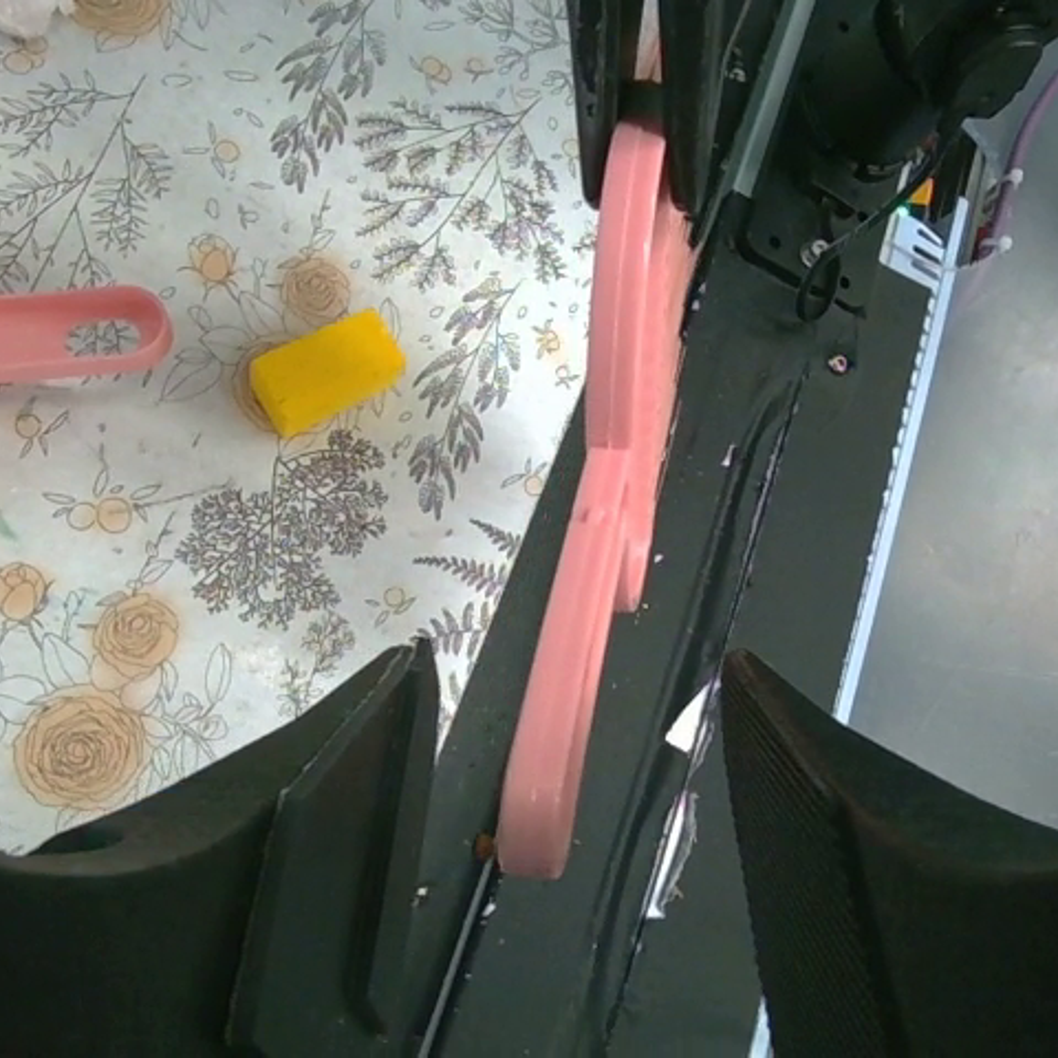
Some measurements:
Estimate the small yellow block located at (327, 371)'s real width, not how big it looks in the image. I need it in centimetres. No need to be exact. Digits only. 3
